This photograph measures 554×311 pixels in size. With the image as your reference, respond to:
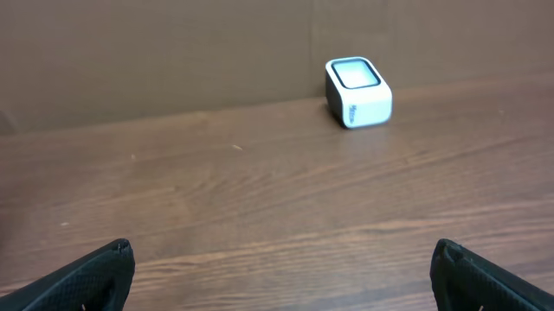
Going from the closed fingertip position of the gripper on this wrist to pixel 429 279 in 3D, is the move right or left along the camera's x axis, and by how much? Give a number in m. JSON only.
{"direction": "right", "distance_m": 0.049}

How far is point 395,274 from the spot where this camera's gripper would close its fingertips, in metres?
0.207

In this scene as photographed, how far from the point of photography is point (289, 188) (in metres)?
0.367

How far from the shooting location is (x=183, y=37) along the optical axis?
543 millimetres

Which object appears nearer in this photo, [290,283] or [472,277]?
[472,277]

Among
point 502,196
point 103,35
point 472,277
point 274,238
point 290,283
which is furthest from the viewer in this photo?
point 103,35

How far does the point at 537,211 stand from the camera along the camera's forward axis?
0.306 m

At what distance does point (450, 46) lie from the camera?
23.89 inches

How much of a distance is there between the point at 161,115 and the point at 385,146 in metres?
0.463

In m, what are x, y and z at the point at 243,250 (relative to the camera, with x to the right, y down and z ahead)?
(-0.036, 0.097, 0.289)

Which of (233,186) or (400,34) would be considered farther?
(400,34)

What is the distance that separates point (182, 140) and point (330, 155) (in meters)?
0.262

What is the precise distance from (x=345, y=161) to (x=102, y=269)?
0.363 meters

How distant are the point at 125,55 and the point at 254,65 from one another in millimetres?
255

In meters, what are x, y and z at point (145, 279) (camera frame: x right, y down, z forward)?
(-0.128, 0.119, 0.269)

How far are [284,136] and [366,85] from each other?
0.165 meters

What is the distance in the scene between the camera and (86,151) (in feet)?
1.604

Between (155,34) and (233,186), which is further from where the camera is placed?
(155,34)

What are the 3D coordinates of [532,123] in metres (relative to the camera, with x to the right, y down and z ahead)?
(0.424, -0.054, 0.463)

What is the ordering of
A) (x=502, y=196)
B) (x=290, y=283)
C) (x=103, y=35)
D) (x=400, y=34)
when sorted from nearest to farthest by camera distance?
1. (x=290, y=283)
2. (x=502, y=196)
3. (x=103, y=35)
4. (x=400, y=34)

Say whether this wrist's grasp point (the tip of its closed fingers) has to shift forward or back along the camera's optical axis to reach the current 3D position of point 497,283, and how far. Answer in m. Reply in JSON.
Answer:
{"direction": "back", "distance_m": 0.030}

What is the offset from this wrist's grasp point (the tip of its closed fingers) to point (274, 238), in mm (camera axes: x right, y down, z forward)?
(-3, 54, 204)

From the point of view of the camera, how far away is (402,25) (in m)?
0.574

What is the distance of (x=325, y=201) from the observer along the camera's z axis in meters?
0.342

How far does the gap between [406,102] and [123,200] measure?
0.535 m

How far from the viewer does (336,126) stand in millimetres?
502

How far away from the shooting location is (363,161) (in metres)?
0.408
